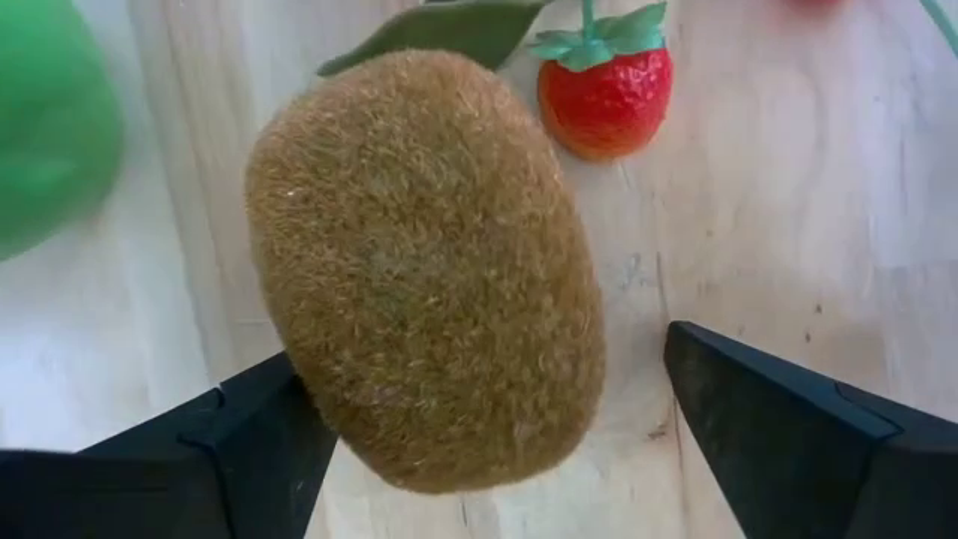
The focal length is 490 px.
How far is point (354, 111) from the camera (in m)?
0.07
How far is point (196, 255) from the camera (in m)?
0.12
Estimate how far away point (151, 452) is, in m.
0.06
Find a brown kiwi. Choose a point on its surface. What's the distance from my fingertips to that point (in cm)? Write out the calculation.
Where the fingertips would meet: pixel (524, 352), depth ≈ 10.9 cm
Brown kiwi: pixel (427, 270), depth ≈ 6.8 cm
Ahead = object depth - fingertip depth = 6.8 - 10.9 = -4.1 cm
Right of the fingertips ≈ -1.7 cm
Down from the fingertips ≈ -1.8 cm
Distance = √(ahead² + right² + down²) = √((-4.1)² + (-1.7)² + (-1.8)²) = 4.8 cm
